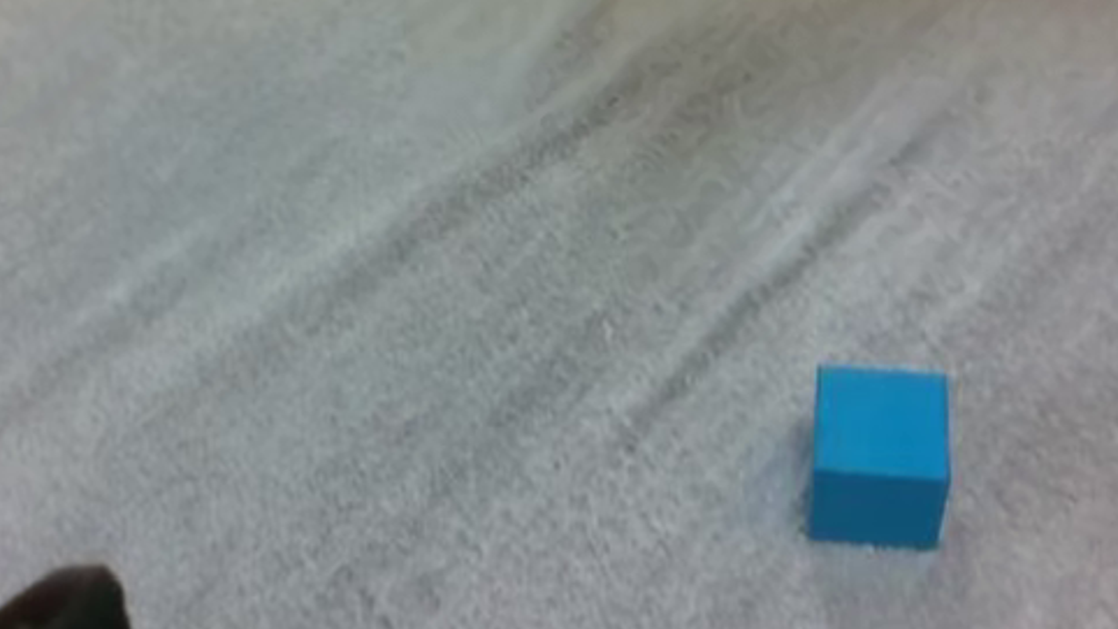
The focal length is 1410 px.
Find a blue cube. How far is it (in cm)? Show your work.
Position in the image: (882, 430)
Edge pixels: (877, 543), (886, 369)
Span in pixels = sqrt((886 - 877)^2 + (543 - 369)^2) = 174 px
Actual span: about 5.3 cm
Distance = focal length * actual span / span in pixels = 1410 * 5.3 / 174 = 42.9 cm
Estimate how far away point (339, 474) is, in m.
0.472
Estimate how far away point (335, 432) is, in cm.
48.3
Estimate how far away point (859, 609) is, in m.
0.424
